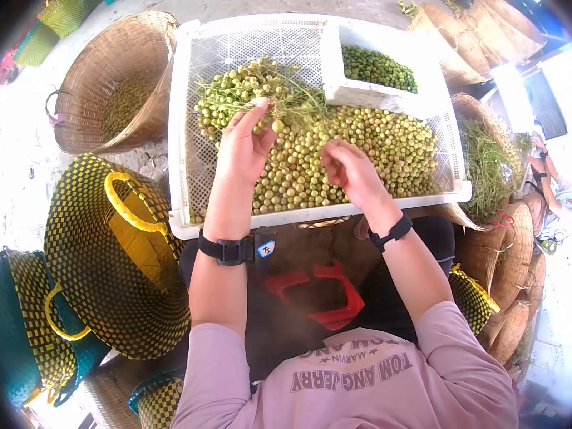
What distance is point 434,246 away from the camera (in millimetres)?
447

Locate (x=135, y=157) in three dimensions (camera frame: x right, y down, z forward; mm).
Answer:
(-753, -291, 888)

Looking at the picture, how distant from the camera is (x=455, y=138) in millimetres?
513

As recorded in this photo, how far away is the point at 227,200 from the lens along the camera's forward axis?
0.930ft

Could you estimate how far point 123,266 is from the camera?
808 millimetres

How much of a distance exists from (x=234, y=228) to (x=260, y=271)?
2.358ft

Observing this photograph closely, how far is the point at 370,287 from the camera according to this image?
93.7 cm

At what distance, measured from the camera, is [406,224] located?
1.013ft

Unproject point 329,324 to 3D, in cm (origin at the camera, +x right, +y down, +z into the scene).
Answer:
(10.6, 27.4, 49.1)

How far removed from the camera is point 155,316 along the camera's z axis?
72.3 centimetres

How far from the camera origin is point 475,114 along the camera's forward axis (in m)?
0.73

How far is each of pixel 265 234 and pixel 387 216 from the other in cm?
18.8

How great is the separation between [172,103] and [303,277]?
0.72 m

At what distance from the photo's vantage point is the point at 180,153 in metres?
0.43

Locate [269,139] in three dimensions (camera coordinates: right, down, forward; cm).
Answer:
(-2.4, -11.1, 31.1)

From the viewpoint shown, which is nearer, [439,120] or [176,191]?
[176,191]

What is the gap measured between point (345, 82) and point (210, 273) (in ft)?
1.45

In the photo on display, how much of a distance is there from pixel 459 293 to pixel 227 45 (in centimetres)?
153.1

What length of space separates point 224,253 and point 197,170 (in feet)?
0.86
